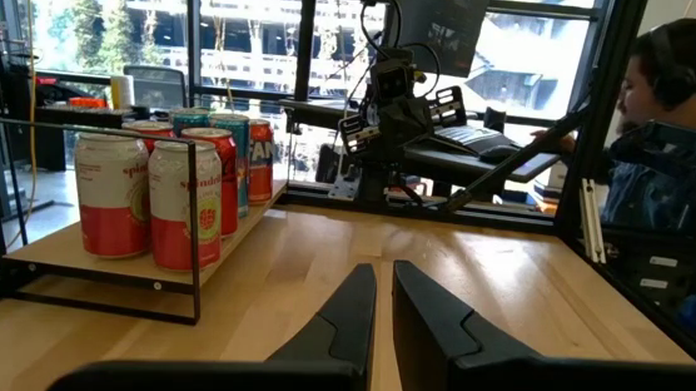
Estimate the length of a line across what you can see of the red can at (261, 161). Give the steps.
True size ~ 12.3 cm
Endpoints: (261, 119), (261, 203)
Apparent size = 203 - 119 = 84 px
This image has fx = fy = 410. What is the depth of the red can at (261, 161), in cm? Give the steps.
Depth = focal length * true size / apparent size = 410 * 12.3 / 84 = 60.0 cm
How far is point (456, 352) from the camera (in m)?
0.060
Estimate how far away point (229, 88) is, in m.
3.281
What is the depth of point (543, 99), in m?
3.397
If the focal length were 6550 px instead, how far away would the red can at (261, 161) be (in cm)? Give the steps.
Depth = focal length * true size / apparent size = 6550 * 12.3 / 84 = 959.1 cm
